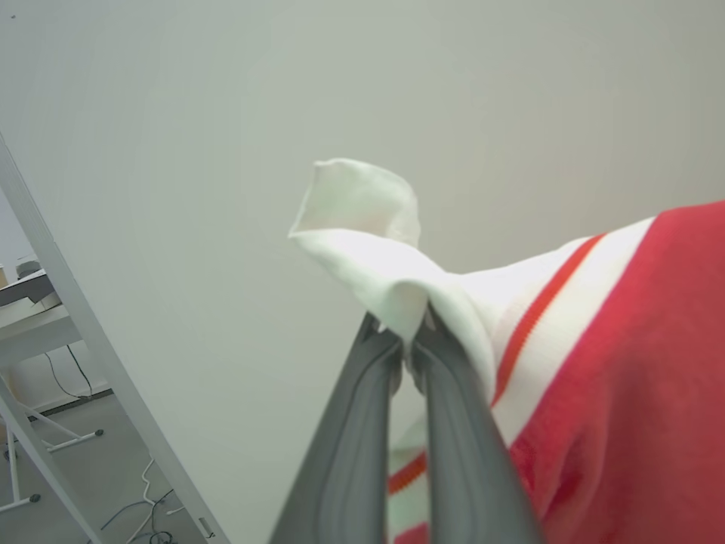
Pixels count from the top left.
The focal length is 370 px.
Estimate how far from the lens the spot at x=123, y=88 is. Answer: 29.4 cm.
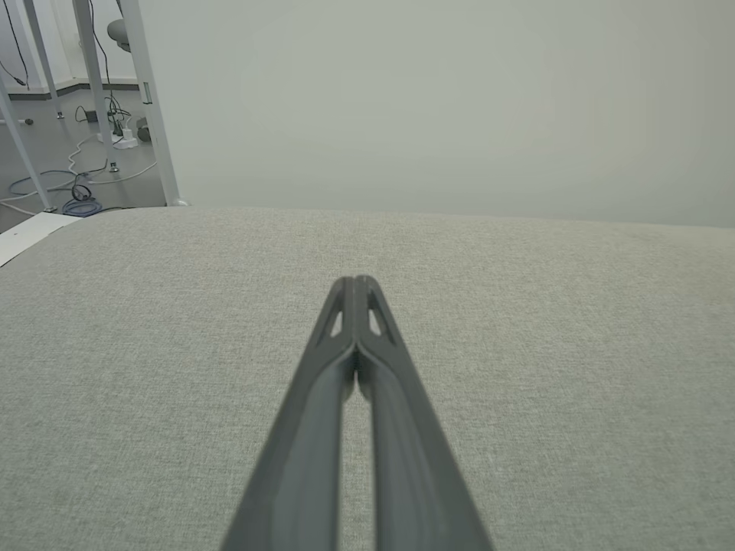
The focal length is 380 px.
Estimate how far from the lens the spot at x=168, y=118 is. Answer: 60.4 cm.
